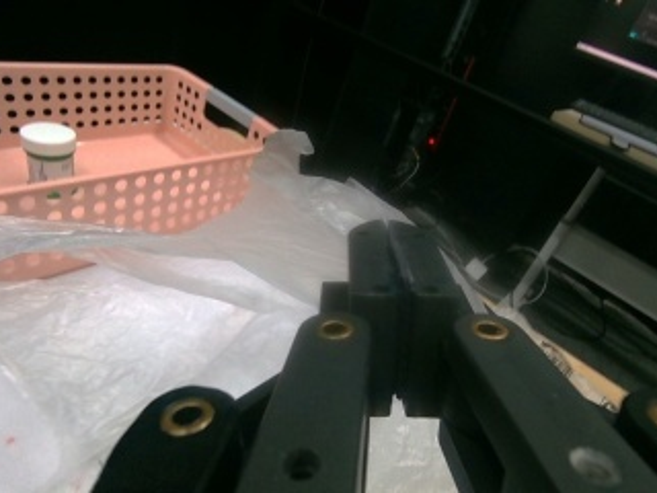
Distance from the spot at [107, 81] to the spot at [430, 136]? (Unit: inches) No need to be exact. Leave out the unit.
67

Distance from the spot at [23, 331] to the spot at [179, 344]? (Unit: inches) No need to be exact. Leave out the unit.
4

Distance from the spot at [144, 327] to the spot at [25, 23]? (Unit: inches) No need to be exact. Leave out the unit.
40

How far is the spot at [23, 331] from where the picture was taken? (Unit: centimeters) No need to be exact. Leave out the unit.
29

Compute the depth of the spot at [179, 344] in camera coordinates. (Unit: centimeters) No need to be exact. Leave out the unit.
32

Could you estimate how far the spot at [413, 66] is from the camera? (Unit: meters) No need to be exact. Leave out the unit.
1.12

